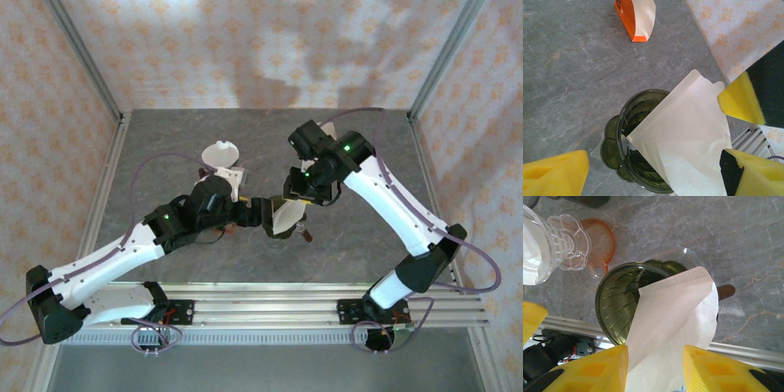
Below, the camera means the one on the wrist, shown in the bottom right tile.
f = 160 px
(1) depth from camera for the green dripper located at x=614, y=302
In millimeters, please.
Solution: 185 millimeters
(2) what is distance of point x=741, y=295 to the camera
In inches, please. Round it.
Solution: 12 inches
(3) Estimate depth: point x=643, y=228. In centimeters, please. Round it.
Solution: 32 centimeters
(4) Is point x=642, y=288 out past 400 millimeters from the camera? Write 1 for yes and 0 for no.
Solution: 0
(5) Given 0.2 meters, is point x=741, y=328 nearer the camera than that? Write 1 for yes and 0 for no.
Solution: 0
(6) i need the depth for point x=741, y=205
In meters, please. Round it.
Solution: 0.25 meters
